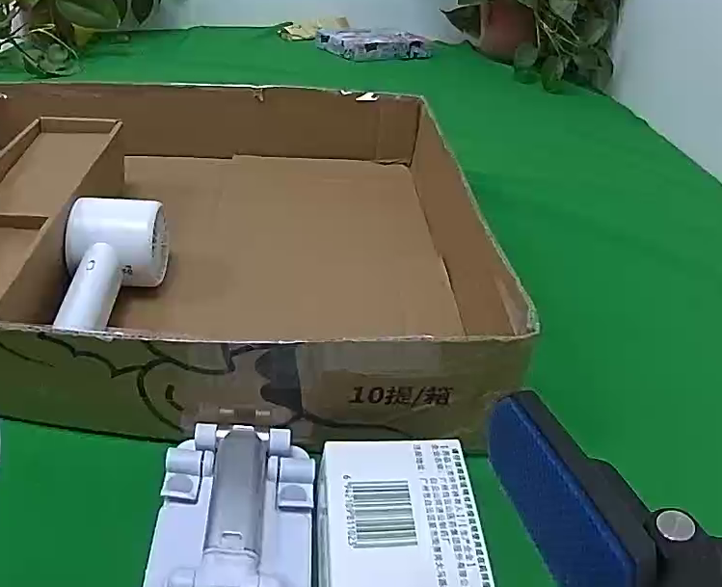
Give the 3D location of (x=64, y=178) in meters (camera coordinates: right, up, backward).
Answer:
(-0.204, 0.078, -0.369)

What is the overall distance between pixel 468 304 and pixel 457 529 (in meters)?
0.166

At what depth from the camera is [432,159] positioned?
469 mm

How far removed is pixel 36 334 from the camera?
0.225 meters

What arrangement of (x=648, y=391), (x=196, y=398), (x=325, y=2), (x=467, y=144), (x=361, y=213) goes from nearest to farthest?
(x=196, y=398), (x=648, y=391), (x=361, y=213), (x=467, y=144), (x=325, y=2)

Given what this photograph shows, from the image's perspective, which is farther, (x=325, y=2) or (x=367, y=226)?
(x=325, y=2)

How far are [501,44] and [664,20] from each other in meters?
0.348

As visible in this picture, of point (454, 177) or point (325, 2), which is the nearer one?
point (454, 177)

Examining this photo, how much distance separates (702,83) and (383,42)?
53.9cm

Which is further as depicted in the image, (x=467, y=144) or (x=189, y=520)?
(x=467, y=144)

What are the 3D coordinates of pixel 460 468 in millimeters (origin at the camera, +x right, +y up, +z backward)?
(43, -73, -239)

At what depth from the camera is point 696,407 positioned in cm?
33.4

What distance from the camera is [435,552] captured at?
0.204 m

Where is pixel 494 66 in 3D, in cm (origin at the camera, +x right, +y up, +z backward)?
(26.0, 40.7, -102.9)

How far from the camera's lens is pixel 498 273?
0.308 m

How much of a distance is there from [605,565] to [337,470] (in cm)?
17.0

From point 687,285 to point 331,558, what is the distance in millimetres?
398

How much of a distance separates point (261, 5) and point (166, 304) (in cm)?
99.5

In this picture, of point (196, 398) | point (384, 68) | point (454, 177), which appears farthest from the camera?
point (384, 68)

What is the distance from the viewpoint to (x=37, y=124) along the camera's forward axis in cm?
41.3

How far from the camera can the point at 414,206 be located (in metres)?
0.488

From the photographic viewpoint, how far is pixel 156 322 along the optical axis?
33.6 centimetres

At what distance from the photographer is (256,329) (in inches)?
13.50
